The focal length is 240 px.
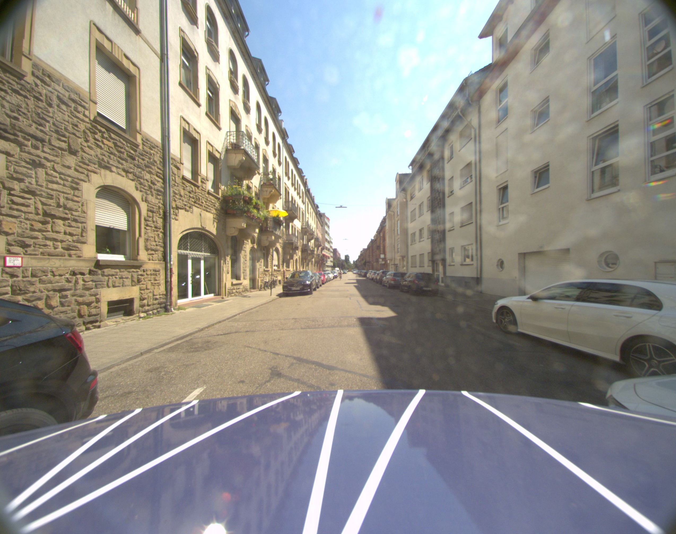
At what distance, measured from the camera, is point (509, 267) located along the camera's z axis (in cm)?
1250

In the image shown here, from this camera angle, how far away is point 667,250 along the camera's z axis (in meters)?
6.30

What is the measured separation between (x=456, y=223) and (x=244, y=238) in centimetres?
1529

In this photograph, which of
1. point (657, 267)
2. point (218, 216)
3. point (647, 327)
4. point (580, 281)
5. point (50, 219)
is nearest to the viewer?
point (647, 327)

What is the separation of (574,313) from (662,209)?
5.62m

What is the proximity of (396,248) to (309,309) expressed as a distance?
3351 centimetres

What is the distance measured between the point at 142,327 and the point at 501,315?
395 inches

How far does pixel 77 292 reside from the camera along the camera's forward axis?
578 centimetres

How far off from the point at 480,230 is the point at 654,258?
334 inches

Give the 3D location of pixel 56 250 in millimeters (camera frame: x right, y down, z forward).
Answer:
(-6245, -358, 5443)

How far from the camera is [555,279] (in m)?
10.1

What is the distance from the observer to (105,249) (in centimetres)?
848

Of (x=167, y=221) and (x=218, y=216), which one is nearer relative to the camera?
(x=167, y=221)

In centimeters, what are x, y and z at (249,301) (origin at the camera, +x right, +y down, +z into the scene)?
(-470, 186, 1288)

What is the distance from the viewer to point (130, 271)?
7.16m

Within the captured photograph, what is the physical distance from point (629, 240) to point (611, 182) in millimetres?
2487

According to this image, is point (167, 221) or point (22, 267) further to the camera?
point (167, 221)

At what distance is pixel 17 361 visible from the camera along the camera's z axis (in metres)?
1.68

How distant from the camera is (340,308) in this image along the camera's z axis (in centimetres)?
1019

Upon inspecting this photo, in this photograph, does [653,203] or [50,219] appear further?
[653,203]

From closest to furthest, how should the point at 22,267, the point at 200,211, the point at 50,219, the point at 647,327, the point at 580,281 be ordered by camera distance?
the point at 647,327 < the point at 22,267 < the point at 50,219 < the point at 580,281 < the point at 200,211

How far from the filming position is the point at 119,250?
8.51 m

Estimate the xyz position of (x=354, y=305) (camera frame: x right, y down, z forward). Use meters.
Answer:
(0.79, 1.79, 11.22)
